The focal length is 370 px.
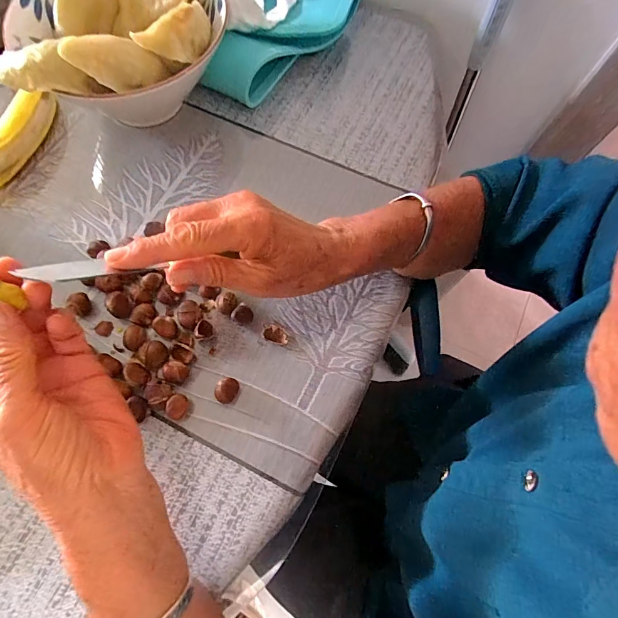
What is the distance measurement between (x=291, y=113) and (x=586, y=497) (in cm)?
42.7

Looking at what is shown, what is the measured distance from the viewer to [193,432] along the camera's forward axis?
297 mm

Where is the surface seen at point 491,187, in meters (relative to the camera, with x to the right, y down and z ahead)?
(0.156, -0.104, 0.349)

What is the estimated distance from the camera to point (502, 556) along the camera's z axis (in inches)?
9.05

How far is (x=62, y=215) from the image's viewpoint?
363 millimetres

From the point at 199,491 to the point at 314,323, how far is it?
17.3cm

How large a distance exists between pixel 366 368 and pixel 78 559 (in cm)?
24.3

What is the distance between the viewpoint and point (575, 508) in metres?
0.205

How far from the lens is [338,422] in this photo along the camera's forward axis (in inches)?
12.29

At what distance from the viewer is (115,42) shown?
0.310 m

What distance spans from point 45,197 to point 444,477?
0.471m

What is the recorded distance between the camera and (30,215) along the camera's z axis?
35.8cm

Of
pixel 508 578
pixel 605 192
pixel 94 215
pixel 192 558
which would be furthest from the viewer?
pixel 94 215

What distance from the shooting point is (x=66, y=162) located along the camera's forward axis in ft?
1.272

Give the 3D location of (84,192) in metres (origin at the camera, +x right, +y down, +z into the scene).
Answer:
(-0.232, -0.119, 0.375)

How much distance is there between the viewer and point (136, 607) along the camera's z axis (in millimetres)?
190

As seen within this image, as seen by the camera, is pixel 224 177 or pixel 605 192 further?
pixel 224 177

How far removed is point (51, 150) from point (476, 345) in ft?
3.460

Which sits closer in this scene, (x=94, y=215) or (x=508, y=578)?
(x=508, y=578)

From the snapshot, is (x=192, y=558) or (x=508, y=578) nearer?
(x=508, y=578)

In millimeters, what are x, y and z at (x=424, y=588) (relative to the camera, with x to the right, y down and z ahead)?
(90, 220, 285)

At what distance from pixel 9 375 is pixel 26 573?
190 millimetres

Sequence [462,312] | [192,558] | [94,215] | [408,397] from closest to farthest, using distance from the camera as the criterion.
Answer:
1. [192,558]
2. [94,215]
3. [408,397]
4. [462,312]
